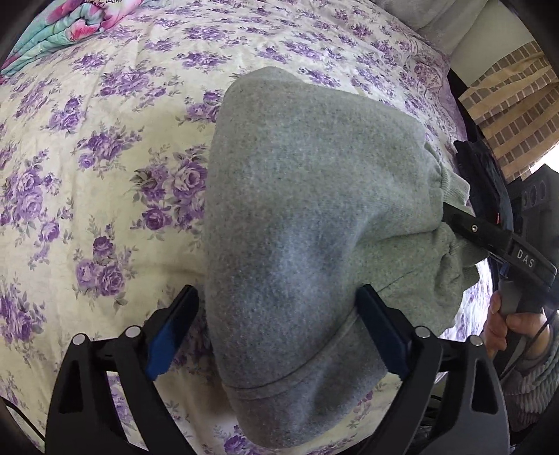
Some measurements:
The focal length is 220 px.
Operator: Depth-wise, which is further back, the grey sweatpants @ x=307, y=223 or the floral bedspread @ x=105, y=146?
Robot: floral bedspread
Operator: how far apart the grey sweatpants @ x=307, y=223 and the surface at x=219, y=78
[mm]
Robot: 204
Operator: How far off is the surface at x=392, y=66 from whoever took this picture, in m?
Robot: 0.420
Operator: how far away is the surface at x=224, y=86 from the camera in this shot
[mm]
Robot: 183
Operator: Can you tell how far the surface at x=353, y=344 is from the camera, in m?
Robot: 0.090
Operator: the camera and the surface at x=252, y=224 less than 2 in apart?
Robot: no
